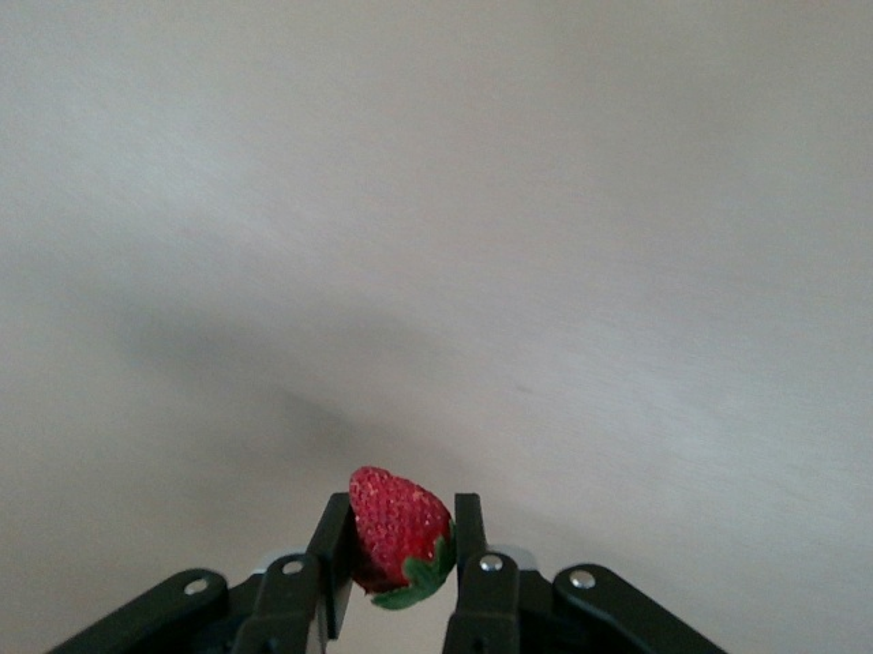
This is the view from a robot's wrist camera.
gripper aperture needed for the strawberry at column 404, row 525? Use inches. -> I'd say 1.0 inches.
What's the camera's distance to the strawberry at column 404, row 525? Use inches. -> Close to 5.3 inches.
